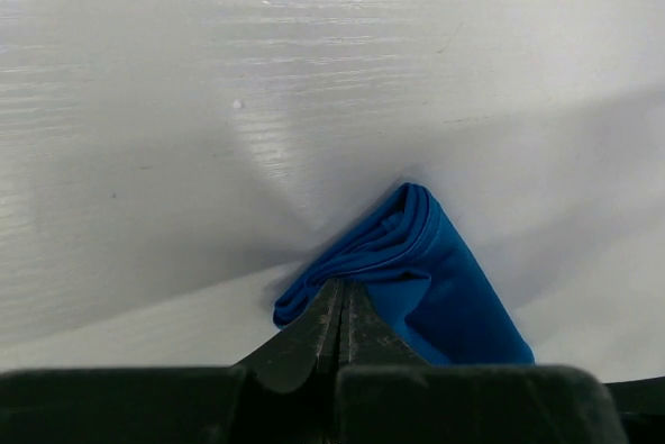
The cloth near 430,290: left or right of the hand?
Right.

I want to know how far the cloth near 430,290 is from the camera.
About 18.1 cm.

